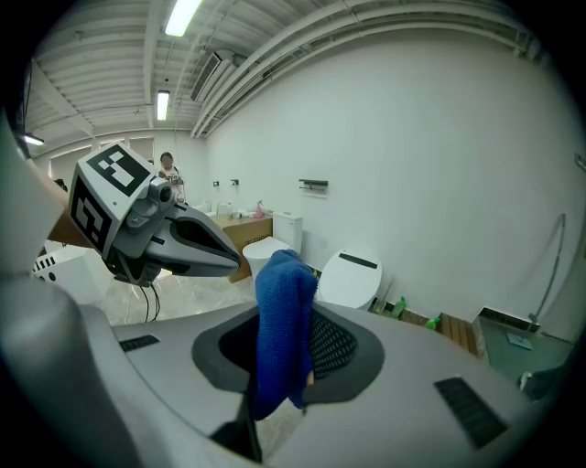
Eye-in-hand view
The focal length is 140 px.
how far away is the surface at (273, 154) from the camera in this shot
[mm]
approximately 1704 mm
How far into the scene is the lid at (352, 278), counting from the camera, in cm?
approximately 88.5 cm
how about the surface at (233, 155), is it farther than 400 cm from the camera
no
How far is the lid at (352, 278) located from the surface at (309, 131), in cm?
approximately 147.7 cm
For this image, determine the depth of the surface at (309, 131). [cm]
approximately 127.6 cm
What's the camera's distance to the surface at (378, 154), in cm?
approximately 92.1 cm
